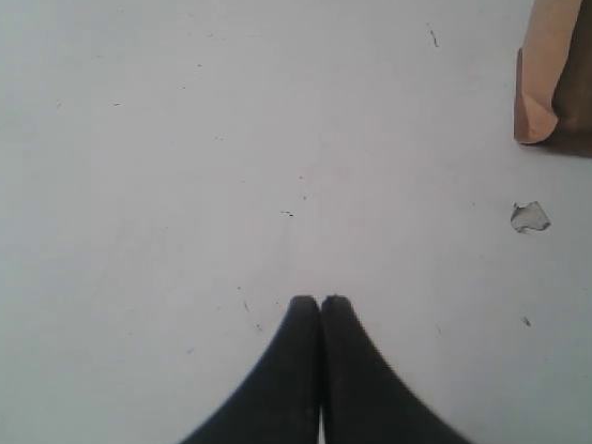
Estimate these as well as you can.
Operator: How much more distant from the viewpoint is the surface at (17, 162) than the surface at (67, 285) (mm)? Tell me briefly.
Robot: Looks like 91mm.
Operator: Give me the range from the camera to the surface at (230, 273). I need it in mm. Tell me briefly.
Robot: About 293mm.
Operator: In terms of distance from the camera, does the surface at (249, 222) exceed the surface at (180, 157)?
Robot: no
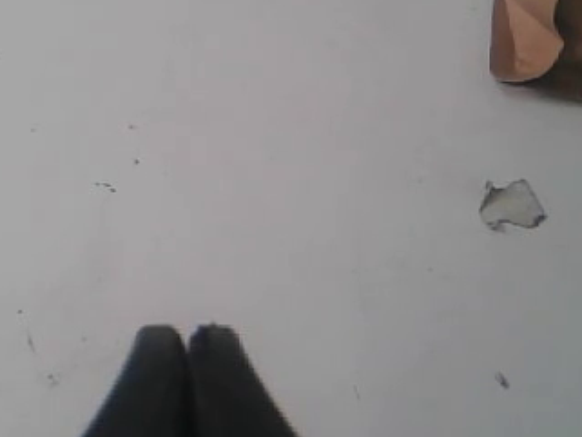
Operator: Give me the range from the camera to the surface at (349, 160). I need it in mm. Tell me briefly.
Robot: About 321mm.
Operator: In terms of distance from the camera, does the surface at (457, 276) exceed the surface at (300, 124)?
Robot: no
